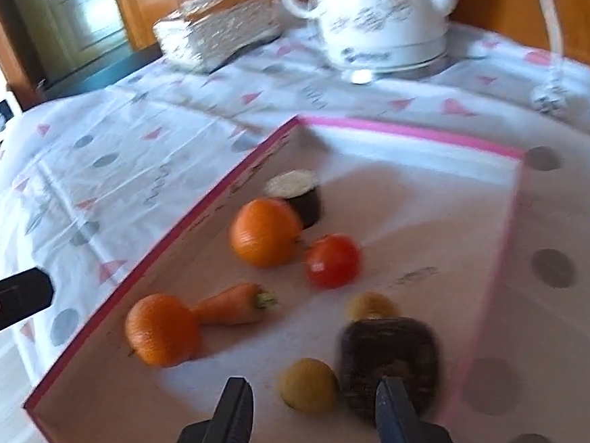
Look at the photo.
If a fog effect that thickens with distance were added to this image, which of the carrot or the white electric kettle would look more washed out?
The white electric kettle.

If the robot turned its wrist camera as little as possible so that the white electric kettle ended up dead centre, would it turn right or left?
Right.

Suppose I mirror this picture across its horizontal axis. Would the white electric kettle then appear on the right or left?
Right.

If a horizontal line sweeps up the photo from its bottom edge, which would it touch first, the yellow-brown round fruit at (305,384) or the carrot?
The yellow-brown round fruit.

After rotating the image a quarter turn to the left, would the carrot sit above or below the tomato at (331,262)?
Below.

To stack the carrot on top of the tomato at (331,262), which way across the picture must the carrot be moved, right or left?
Right.

